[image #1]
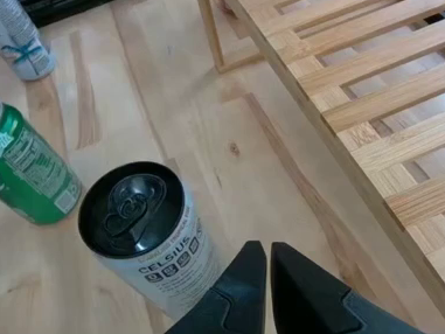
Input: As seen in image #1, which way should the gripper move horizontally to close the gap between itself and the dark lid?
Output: left
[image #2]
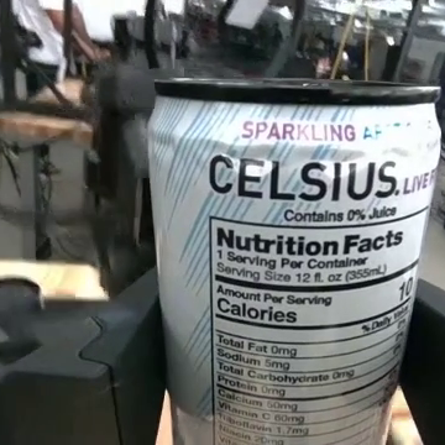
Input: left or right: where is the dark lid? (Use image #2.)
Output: right
